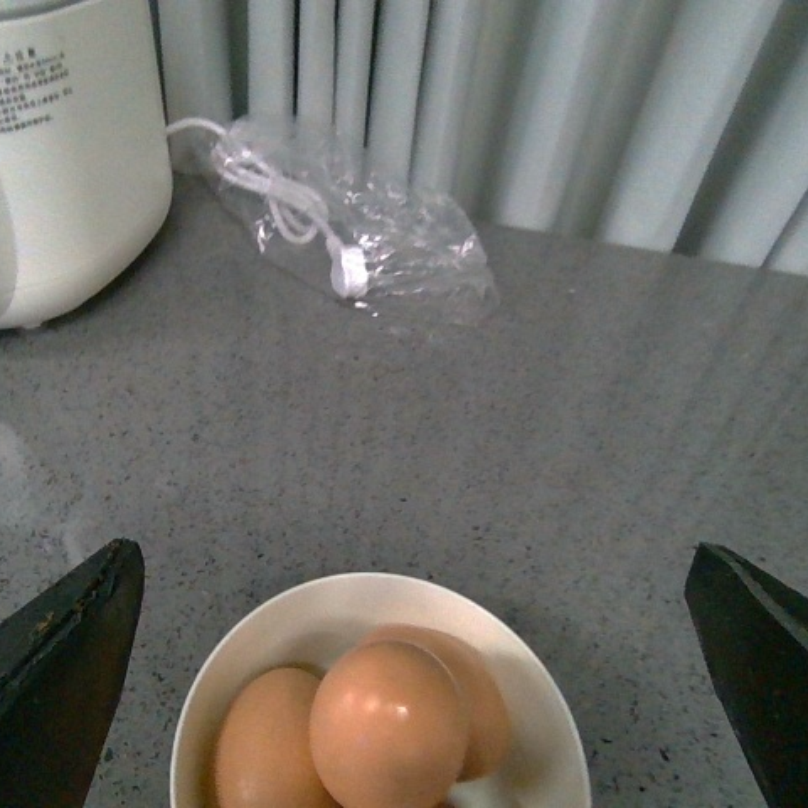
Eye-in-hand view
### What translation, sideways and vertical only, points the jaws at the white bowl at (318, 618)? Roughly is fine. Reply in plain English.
The lateral and vertical move bringing the gripper in line with the white bowl is 2 cm to the left and 10 cm down.

